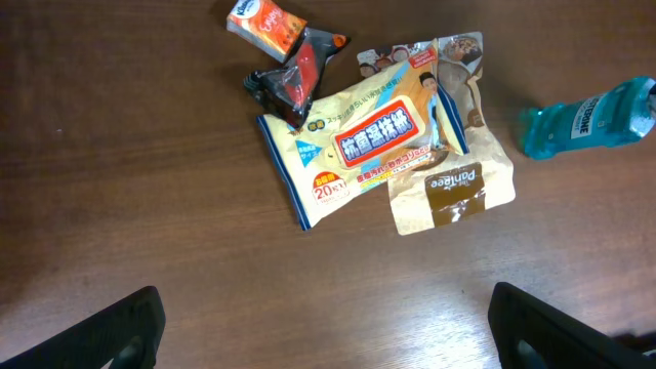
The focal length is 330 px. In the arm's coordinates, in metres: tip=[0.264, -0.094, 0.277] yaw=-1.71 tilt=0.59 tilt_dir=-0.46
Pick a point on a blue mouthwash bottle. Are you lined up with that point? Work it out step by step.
Blue mouthwash bottle: pixel (609, 119)
Spot straight below the gripper: (275, 239)
Gap right in the picture ≈ 0.334 m
Gap up in the picture ≈ 0.129 m
Picture right, in the arm's axes = (cos(yaw), sin(yaw)) = (cos(-1.71), sin(-1.71)) = (-0.139, -0.990)
Picture up, in the arm's axes = (-sin(yaw), cos(yaw)) = (0.990, -0.139)
Move = gap right * picture right + gap up * picture up = 0.334 * (-0.139, -0.990) + 0.129 * (0.990, -0.139) = (0.081, -0.349) m
Target = tip + move = (0.264, -0.094) + (0.081, -0.349) = (0.345, -0.443) m
Length of the move = sqrt(0.081^2 + (-0.349)^2) = 0.358 m
Lined up (within 0.02 m)? 0.358 >= 0.02, so no
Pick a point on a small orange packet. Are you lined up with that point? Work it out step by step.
Small orange packet: pixel (270, 27)
Spot straight below the gripper: (275, 239)
Gap right in the picture ≈ -0.013 m
Gap up in the picture ≈ 0.229 m
Picture right, in the arm's axes = (cos(yaw), sin(yaw)) = (cos(-1.71), sin(-1.71)) = (-0.139, -0.990)
Picture up, in the arm's axes = (-sin(yaw), cos(yaw)) = (0.990, -0.139)
Move = gap right * picture right + gap up * picture up = -0.013 * (-0.139, -0.990) + 0.229 * (0.990, -0.139) = (0.229, -0.019) m
Target = tip + move = (0.264, -0.094) + (0.229, -0.019) = (0.493, -0.113) m
Length of the move = sqrt(0.229^2 + (-0.019)^2) = 0.230 m
Lined up (within 0.02 m)? 0.230 >= 0.02, so no
